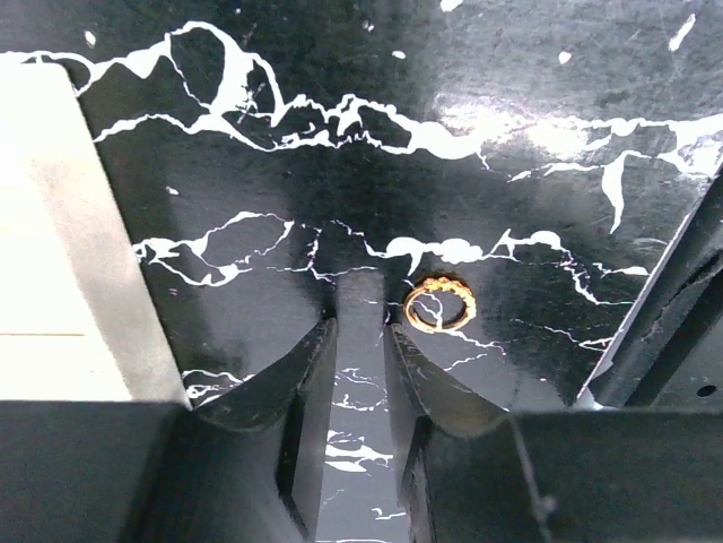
farther one between the point at (34, 154) and the point at (18, 464): The point at (34, 154).
the point at (273, 213) observed depth: 0.13 metres.
lens-to-point at (665, 155) distance: 0.12 metres.
camera range to the point at (400, 410): 0.10 metres.
the point at (255, 294) depth estimate: 0.14 metres.
the point at (255, 294) distance from the point at (400, 410): 0.06 metres.
